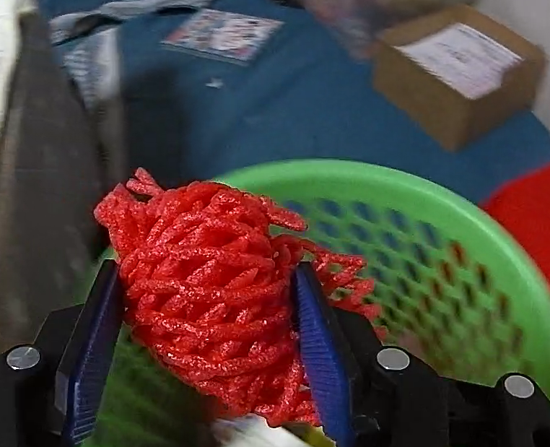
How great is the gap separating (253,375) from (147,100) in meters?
0.734

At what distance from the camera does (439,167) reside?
0.637 meters

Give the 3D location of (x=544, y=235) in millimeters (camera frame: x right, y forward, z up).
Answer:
(312, 446, -25)

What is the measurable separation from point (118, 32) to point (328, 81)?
20.27 inches

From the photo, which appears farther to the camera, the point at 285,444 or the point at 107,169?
the point at 107,169

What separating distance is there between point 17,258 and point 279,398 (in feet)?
0.642

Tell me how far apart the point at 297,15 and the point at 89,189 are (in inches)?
25.07

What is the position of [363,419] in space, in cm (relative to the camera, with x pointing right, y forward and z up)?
(1.6, 7.2, -3.4)

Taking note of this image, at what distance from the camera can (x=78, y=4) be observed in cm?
108.0

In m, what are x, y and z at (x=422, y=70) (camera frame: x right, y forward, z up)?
(0.230, 0.621, 0.222)

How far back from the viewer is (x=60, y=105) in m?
0.464

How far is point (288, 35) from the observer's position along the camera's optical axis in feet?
2.817

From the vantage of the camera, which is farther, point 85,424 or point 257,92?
point 257,92

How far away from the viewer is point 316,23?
88.8cm

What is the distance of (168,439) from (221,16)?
884 mm

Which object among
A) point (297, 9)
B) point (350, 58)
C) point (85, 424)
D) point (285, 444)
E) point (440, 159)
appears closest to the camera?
point (85, 424)

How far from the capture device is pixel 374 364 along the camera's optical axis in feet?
0.262

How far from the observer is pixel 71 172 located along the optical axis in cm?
43.8

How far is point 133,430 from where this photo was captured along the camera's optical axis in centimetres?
24.4

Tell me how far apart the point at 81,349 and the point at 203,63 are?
80.8cm

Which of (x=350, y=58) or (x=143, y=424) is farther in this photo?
(x=350, y=58)

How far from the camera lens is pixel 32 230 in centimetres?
26.9

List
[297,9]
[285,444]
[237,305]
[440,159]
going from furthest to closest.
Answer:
[297,9] > [440,159] > [285,444] > [237,305]
